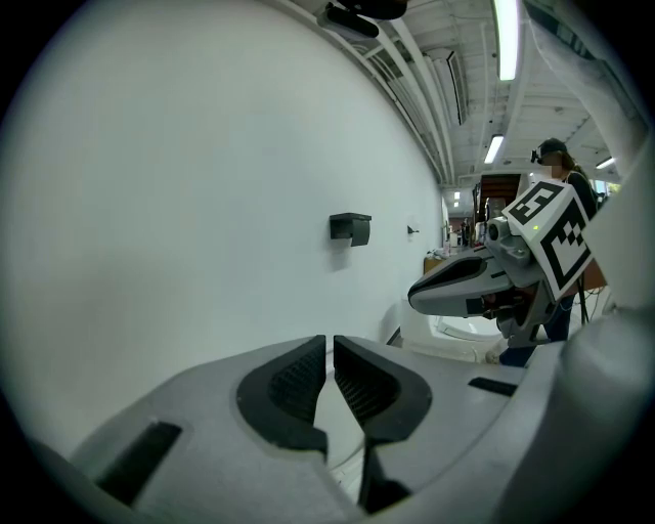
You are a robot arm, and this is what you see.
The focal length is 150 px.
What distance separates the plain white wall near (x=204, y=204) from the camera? 31.6 centimeters
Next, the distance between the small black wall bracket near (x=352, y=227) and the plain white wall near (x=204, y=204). 48.0 centimeters
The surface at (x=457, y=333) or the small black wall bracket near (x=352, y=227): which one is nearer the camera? the small black wall bracket near (x=352, y=227)
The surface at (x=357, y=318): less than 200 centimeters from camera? yep
